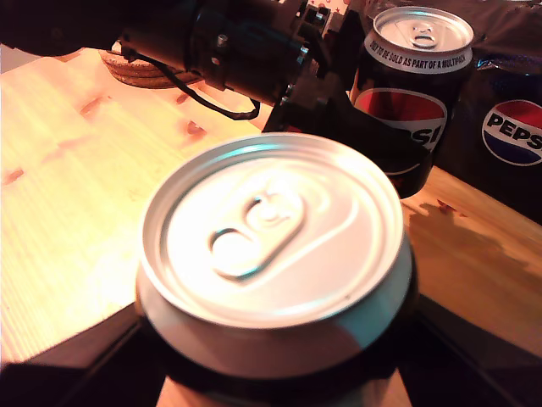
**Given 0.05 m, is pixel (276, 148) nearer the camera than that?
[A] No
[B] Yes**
[A] No

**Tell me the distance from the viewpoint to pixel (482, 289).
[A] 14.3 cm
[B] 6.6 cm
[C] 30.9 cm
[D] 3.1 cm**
[C] 30.9 cm

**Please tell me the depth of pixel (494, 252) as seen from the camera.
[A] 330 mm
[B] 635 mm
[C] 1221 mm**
[A] 330 mm

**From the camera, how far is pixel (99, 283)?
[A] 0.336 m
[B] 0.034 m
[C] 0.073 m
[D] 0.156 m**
[A] 0.336 m

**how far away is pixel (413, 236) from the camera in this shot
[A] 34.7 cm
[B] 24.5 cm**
[A] 34.7 cm

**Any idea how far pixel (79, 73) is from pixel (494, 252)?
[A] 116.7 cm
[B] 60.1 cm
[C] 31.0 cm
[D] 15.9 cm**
[B] 60.1 cm

